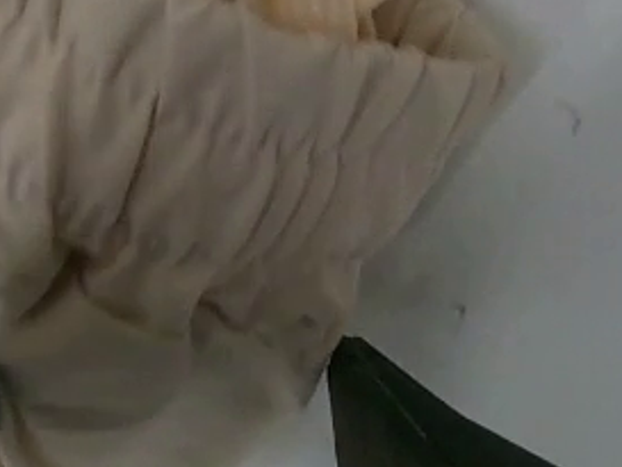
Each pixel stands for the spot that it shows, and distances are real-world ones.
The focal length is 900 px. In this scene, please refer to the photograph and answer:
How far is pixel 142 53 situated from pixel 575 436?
10.5 cm

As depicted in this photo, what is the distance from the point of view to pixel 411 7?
0.435 feet

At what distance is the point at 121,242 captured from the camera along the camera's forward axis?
0.121m

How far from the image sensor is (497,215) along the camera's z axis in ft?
0.497

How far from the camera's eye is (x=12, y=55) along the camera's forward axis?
111 mm

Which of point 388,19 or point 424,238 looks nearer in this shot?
point 388,19

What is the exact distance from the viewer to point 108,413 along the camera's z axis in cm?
13.7

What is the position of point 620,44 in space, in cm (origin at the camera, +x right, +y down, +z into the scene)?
(4.4, -2.8, 13.5)

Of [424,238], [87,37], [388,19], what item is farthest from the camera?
[424,238]

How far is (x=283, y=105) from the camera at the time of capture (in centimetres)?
11.5

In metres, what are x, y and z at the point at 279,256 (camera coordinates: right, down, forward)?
(-0.005, 0.003, 0.129)

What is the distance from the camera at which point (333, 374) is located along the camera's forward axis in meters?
0.150

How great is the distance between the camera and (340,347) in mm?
143

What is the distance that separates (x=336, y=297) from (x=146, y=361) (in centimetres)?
3.0

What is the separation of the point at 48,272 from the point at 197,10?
0.043m

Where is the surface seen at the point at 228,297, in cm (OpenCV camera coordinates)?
(-1.2, 0.9, 13.1)

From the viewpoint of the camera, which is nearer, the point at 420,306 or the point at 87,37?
the point at 87,37

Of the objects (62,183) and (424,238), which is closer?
(62,183)

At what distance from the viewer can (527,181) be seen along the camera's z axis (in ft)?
0.483

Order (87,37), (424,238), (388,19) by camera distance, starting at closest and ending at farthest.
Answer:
(87,37) → (388,19) → (424,238)

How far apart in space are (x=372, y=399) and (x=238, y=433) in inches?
1.41
